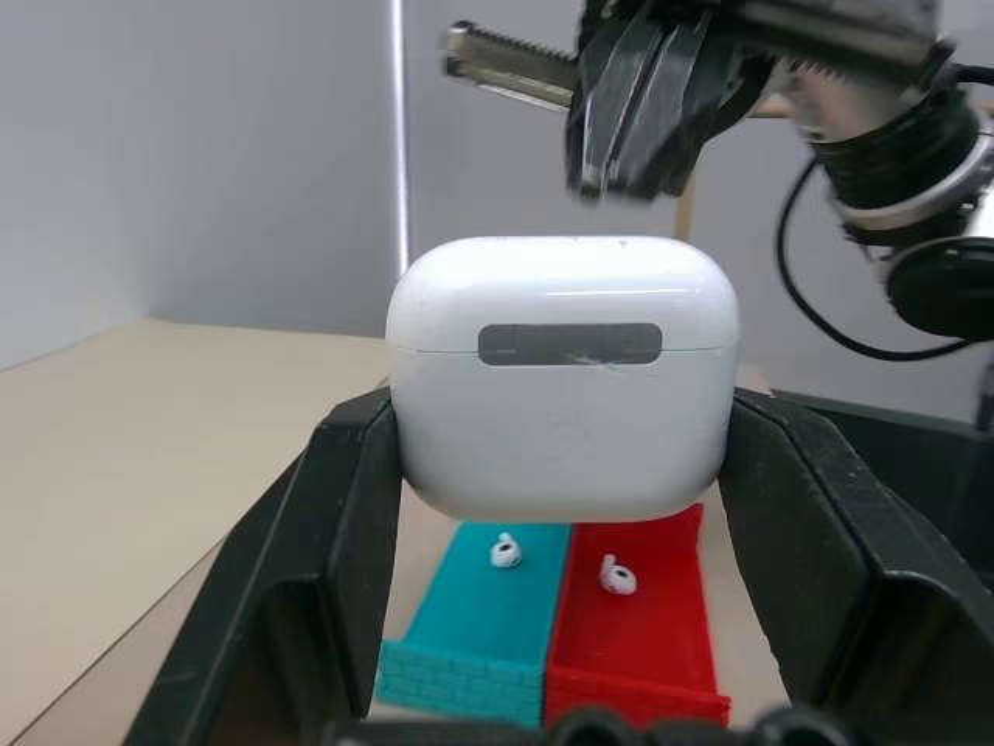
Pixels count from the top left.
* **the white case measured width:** 5cm.
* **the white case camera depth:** 8cm.
